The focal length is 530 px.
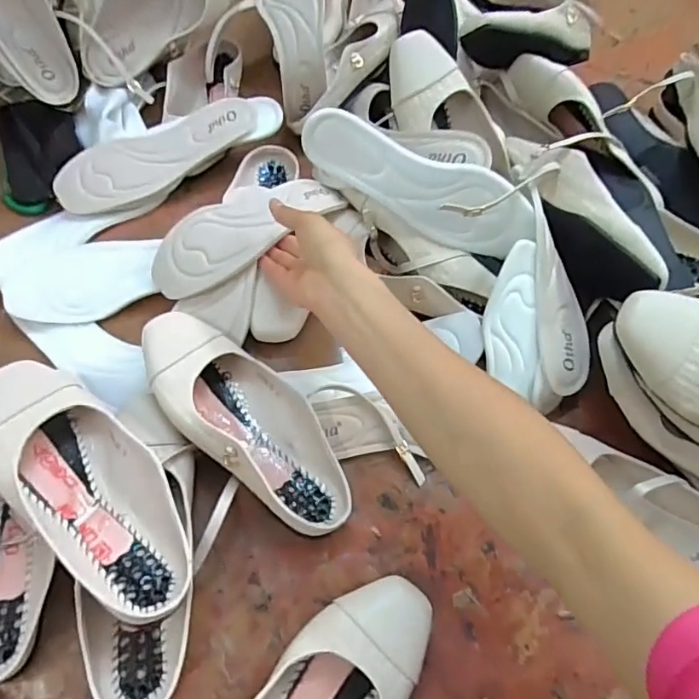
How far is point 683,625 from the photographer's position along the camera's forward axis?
220 millimetres

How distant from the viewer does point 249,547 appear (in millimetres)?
432

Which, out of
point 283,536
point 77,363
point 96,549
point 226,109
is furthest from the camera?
point 226,109

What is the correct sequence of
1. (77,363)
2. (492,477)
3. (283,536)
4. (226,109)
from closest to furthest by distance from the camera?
(492,477) → (283,536) → (77,363) → (226,109)

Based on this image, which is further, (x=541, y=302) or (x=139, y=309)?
(x=139, y=309)

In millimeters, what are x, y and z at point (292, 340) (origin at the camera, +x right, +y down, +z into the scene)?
(-54, -9, 504)

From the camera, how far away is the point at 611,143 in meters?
0.552

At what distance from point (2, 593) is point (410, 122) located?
53.0 cm

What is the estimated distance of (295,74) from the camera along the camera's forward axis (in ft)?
1.916

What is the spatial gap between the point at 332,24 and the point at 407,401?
0.566 m

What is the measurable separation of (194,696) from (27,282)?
38.5 centimetres

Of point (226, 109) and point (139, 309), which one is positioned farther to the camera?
point (226, 109)

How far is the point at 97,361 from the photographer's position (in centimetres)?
49.7

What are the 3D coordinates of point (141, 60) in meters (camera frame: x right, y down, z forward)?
(-0.252, -0.348, 0.637)

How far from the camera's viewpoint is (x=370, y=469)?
467 millimetres

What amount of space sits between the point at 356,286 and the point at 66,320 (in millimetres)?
304

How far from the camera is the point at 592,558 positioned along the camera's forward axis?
0.917 feet

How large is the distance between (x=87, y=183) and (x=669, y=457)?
0.614 metres

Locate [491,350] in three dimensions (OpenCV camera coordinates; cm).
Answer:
(12.5, 0.1, 46.6)

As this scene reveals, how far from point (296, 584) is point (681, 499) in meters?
0.319

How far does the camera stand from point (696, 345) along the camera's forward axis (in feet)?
1.275

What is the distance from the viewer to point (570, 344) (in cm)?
47.6

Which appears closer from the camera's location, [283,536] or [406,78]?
[283,536]
